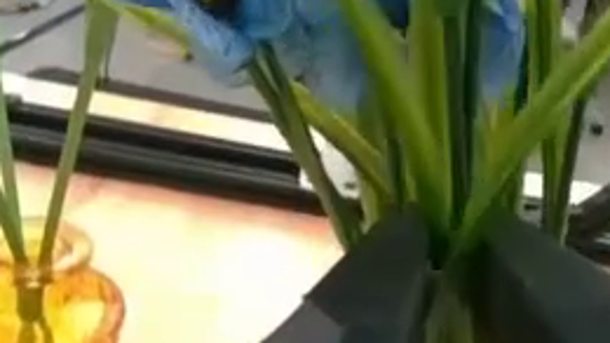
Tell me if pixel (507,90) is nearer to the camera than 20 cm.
Yes
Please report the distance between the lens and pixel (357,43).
Depth: 10.1 cm.
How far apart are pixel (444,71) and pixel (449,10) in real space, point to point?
Close to 0.8 cm.
